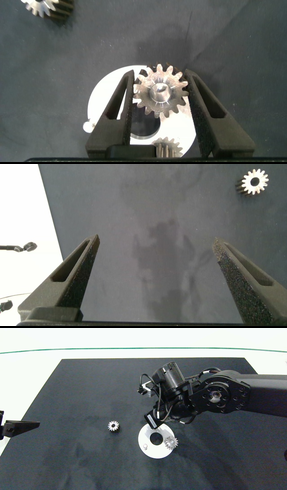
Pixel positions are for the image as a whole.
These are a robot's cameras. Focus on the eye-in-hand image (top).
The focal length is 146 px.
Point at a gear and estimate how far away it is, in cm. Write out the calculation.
Pixel: (160, 95)
Opposite edges: (159, 63), (162, 112)
Apparent size = sqrt((162 - 159)^2 + (112 - 63)^2) = 49 px
Actual size ≈ 3.7 cm
Distance from the camera = focal length * actual size / apparent size = 146 * 3.7 / 49 = 11.0 cm
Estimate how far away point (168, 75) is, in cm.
10.5
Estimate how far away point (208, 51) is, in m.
0.156
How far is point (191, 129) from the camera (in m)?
0.171
